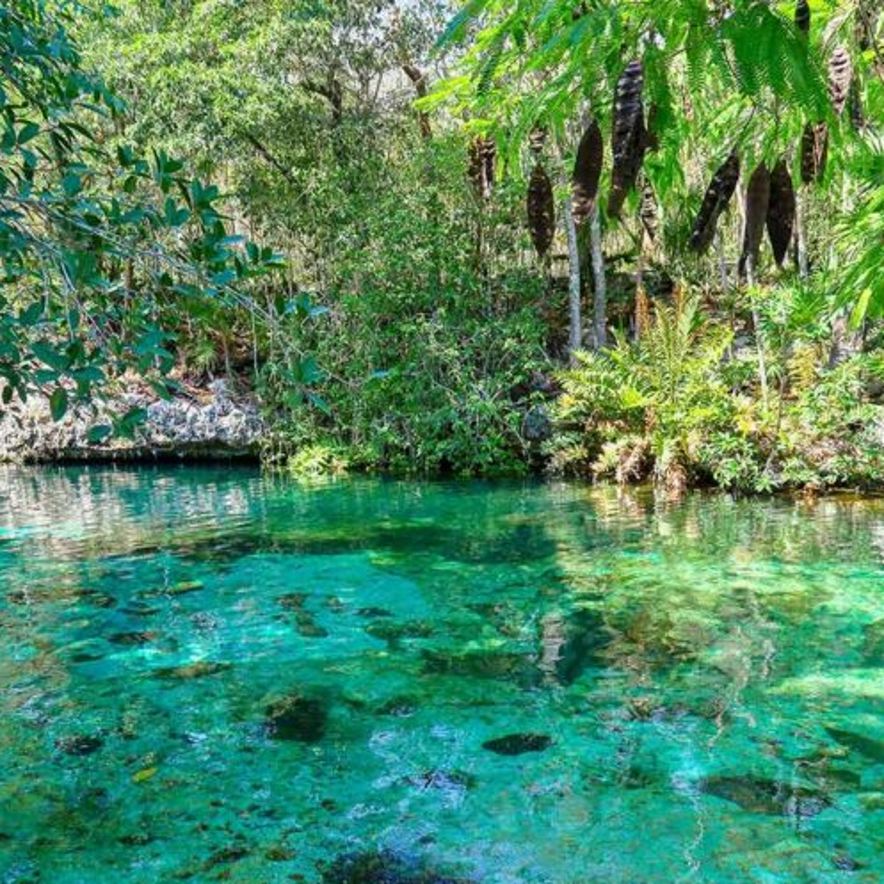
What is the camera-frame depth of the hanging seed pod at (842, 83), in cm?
280.7
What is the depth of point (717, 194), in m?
3.012
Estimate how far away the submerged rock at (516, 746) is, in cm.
504.7
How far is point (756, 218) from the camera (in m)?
2.998
